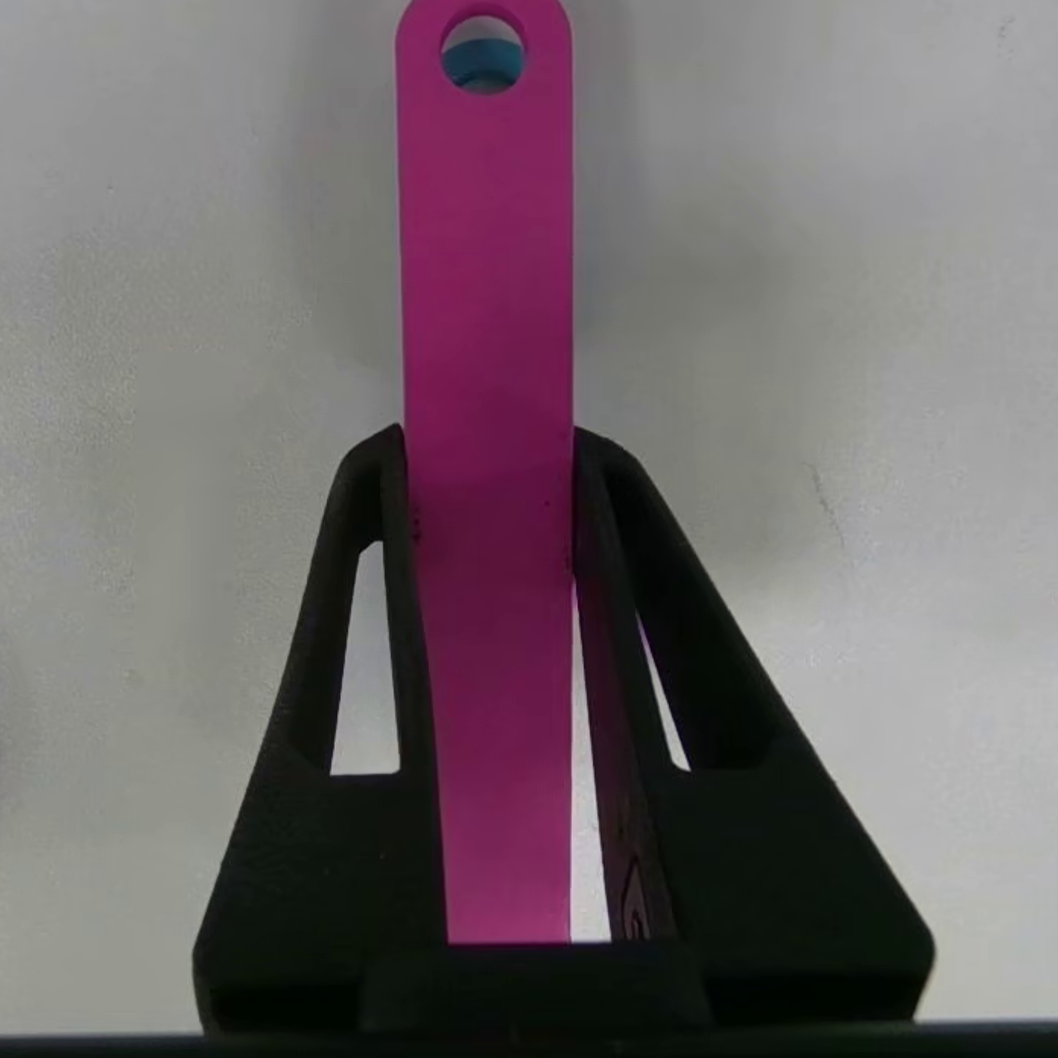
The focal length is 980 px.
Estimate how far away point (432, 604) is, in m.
0.120
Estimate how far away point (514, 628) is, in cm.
12.1
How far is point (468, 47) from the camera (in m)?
0.112
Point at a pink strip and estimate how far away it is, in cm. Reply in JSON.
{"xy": [485, 143], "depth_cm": 10.5}
